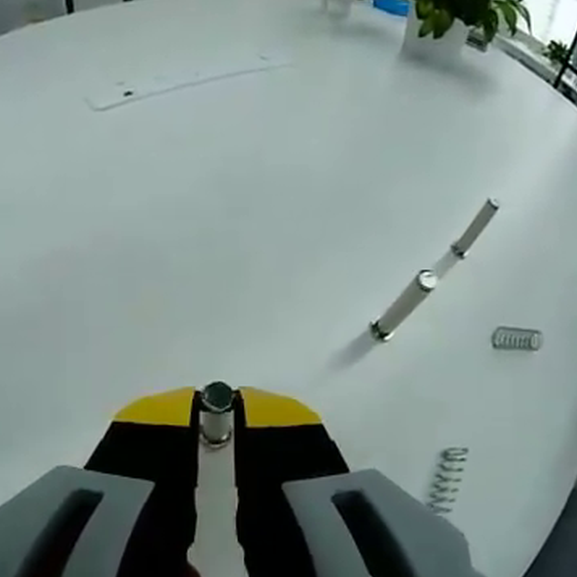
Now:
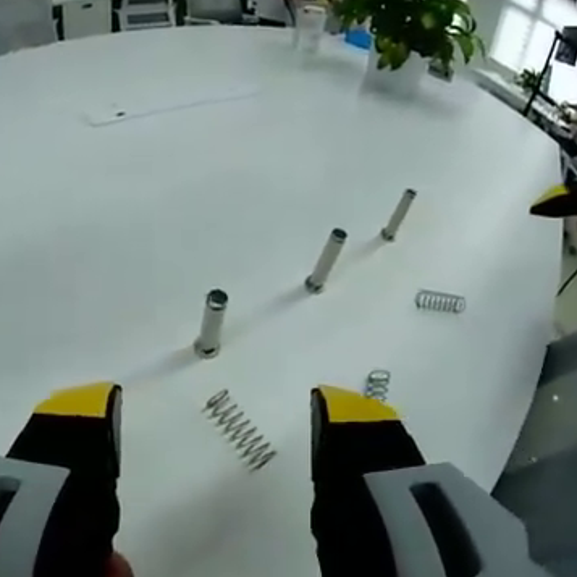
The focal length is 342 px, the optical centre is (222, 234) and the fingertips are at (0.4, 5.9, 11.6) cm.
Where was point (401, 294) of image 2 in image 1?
[477, 331]
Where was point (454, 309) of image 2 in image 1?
[530, 346]
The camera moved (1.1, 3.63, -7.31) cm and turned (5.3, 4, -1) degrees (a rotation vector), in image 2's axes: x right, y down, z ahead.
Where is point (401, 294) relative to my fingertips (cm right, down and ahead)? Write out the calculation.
Same point in image 1: (477, 331)
Lens distortion: too large to triangulate
Depth ~ 26.5 cm
Right of the camera ~ 15.6 cm
Down from the camera ~ 5.3 cm
Offset = (right, down, depth) - fingertips = (15.6, 5.3, 26.5) - (0.4, 5.9, 11.6) = (15.2, -0.6, 14.9) cm
Between the fingers? no
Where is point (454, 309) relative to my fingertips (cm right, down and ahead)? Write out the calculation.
Same point in image 1: (530, 346)
Lens distortion: too large to triangulate
Depth ~ 25.5 cm
Right of the camera ~ 21.3 cm
Down from the camera ~ 6.9 cm
Offset = (right, down, depth) - fingertips = (21.3, 6.9, 25.5) - (0.4, 5.9, 11.6) = (20.9, 1.0, 13.9) cm
Between the fingers? no
